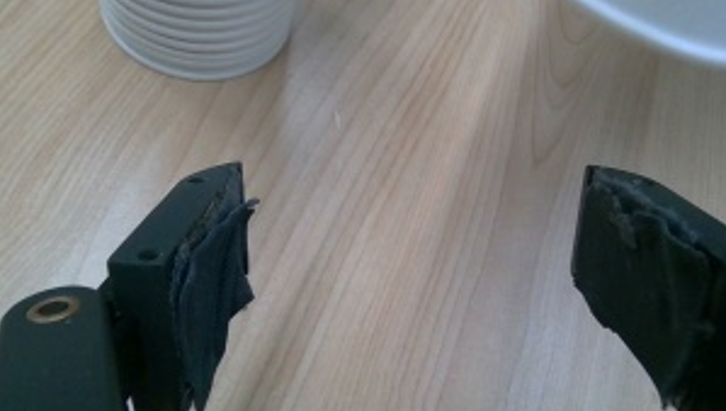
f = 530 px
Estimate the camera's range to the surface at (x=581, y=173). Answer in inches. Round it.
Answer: approx. 9 inches
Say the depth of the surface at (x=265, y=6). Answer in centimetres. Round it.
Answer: approx. 17 centimetres
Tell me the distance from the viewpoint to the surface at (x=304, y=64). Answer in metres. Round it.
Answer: approx. 0.21 metres
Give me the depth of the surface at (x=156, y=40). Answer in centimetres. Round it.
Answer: approx. 17 centimetres
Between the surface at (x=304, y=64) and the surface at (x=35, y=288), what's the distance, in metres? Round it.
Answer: approx. 0.12 metres
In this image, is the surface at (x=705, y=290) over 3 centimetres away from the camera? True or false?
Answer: true
